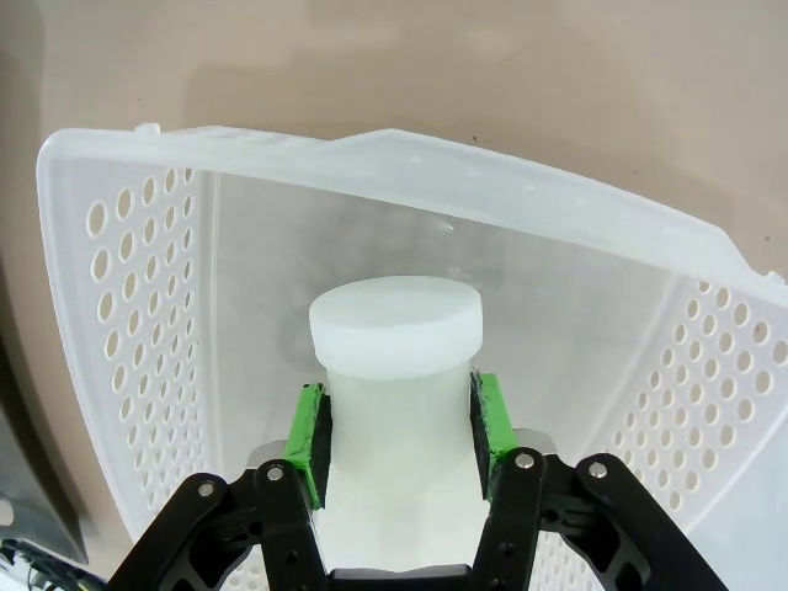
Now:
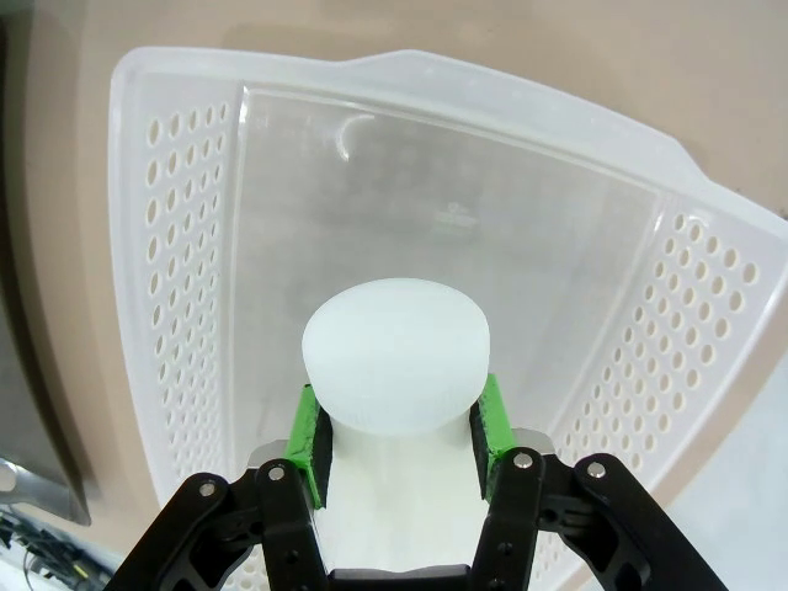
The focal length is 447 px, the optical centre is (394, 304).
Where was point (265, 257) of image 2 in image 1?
[247, 324]
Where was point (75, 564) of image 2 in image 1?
[79, 582]
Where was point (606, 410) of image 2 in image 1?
hidden
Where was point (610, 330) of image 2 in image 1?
[622, 393]
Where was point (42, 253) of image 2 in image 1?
[21, 305]
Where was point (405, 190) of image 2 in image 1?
[399, 253]
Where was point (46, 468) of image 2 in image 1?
[43, 507]
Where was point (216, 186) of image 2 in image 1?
[186, 253]
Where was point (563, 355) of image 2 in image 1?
[571, 418]
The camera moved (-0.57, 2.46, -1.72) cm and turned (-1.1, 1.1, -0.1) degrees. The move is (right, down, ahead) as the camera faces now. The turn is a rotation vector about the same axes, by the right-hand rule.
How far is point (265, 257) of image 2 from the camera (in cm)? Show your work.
Match in image 1: (247, 324)
Lens distortion: small
With the camera's turn undone = (247, 324) rotated by (1.1, -1.1, 0.1) degrees = (238, 315)
Disparity in y = 315 − 257 = 58 px
Pixels from centre = 315 − 304 = 11 px
Depth = (focal length × move down − pixels from centre × move ahead) ÷ disparity = (447 × 2.46 − 11 × (-1.72)) ÷ 58 = (1099.62 − (-18.92)) ÷ 58 = 1118.54 ÷ 58 = 19.3 cm
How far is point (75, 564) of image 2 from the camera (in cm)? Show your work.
Match in image 1: (79, 582)
Lens distortion: too large to triangulate
Depth by eye ≈ 60.7 cm
